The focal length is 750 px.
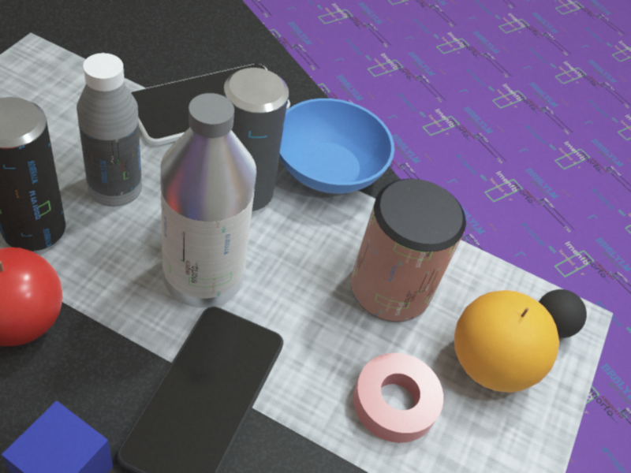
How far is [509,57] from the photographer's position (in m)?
2.141

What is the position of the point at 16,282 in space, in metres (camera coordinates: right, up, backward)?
(-0.216, -0.033, -0.542)

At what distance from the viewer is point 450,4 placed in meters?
2.261

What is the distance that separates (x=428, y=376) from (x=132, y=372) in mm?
235

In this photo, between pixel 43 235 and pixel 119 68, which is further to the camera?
pixel 43 235

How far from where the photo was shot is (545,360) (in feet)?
1.889

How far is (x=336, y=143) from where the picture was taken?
0.768 m

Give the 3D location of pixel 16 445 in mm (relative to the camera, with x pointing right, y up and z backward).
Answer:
(-195, -137, -490)

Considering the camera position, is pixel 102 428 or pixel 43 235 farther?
pixel 43 235

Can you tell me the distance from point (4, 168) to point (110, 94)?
0.099m

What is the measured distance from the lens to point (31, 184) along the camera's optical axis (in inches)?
22.61

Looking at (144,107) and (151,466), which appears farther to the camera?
(144,107)

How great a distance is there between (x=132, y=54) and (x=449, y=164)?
45.23 inches

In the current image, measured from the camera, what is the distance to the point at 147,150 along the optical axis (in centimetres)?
73.0

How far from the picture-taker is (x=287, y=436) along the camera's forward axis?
57.2cm

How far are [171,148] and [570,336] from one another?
1.221ft

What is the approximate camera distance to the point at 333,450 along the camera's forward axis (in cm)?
57.0
